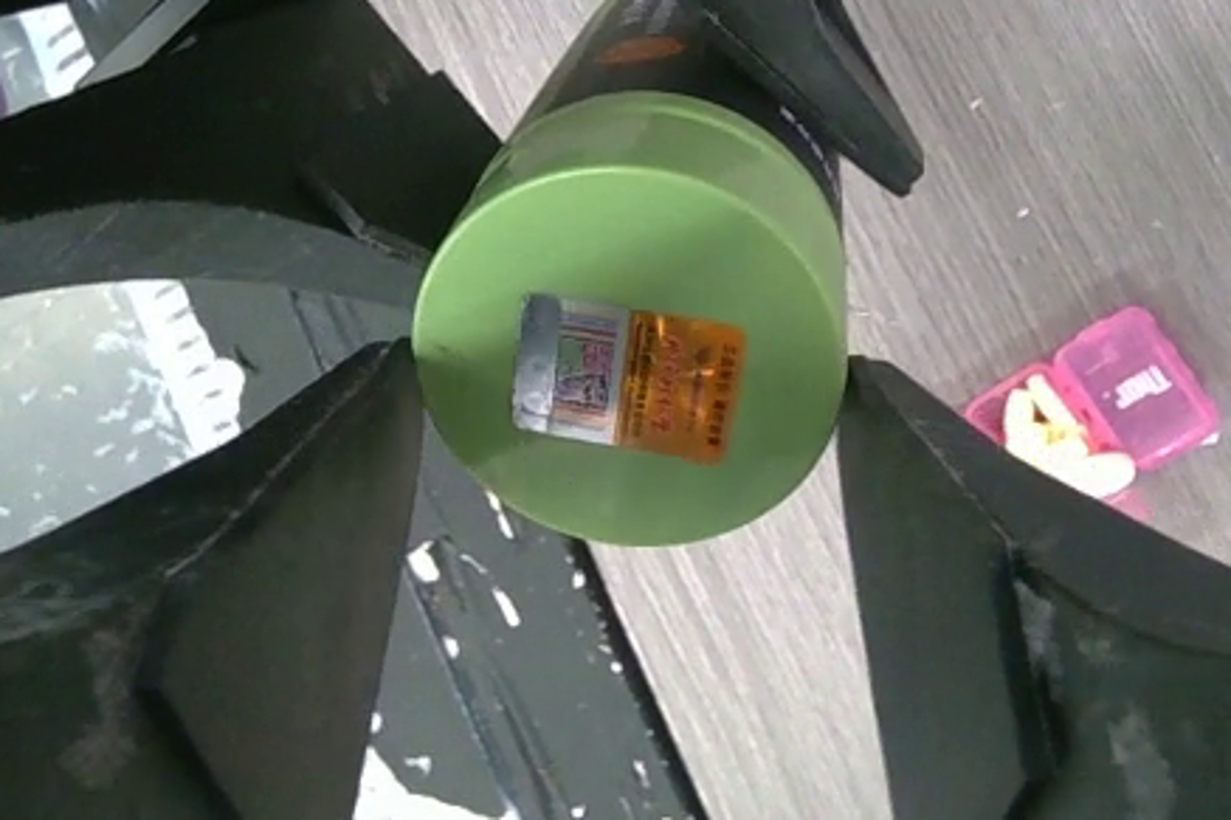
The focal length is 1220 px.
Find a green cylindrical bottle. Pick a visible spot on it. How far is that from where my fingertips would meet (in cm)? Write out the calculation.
Where the fingertips would meet: pixel (618, 373), depth ≈ 14.9 cm
Green cylindrical bottle: pixel (632, 288), depth ≈ 13.5 cm
Ahead = object depth - fingertip depth = 13.5 - 14.9 = -1.4 cm
Right of the fingertips ≈ 0.2 cm
Down from the fingertips ≈ -1.1 cm
Straight-line distance = √(ahead² + right² + down²) = √((-1.4)² + 0.2² + (-1.1)²) = 1.8 cm
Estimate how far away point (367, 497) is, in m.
0.125
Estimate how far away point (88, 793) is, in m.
0.064
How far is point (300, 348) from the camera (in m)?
0.441
